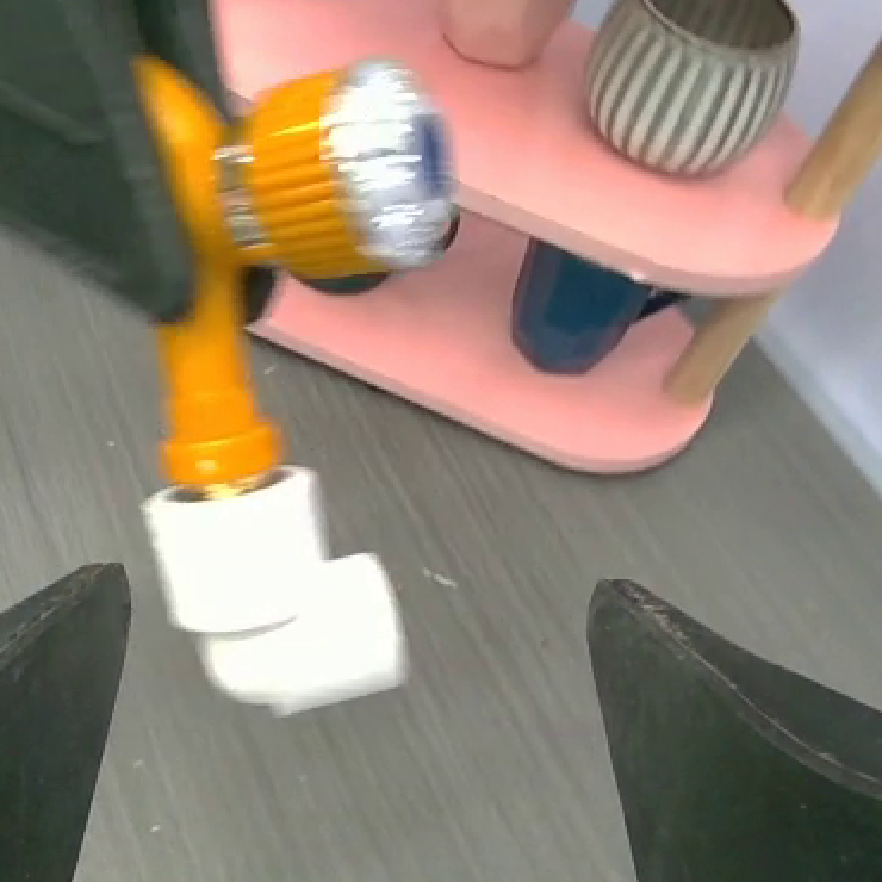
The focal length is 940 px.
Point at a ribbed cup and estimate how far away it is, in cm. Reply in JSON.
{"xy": [692, 53], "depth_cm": 43.1}
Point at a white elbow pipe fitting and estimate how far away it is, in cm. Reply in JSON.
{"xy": [296, 625], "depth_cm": 20.2}
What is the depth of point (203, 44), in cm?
20.7
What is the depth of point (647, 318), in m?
0.667
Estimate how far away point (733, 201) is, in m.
0.489
